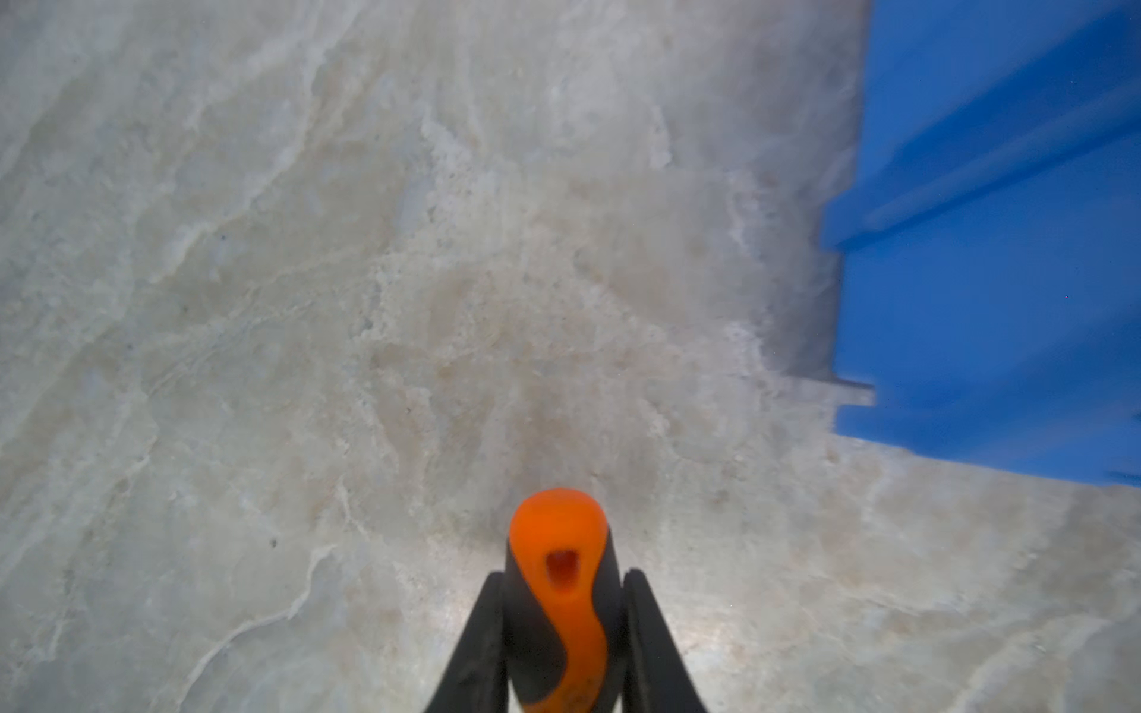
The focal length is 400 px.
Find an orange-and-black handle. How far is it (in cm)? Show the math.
Position in the image: (560, 573)
Edges: (503, 603), (621, 599)
Span in the image = √((621 - 503)² + (603 - 599)²) = 118 px
True span ≈ 2.2 cm
Depth = focal length · true span / span in the image = 400 · 2.2 / 118 = 7.5 cm
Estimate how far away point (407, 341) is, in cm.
13.7
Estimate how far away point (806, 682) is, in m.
0.140
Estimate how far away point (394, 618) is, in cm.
13.6
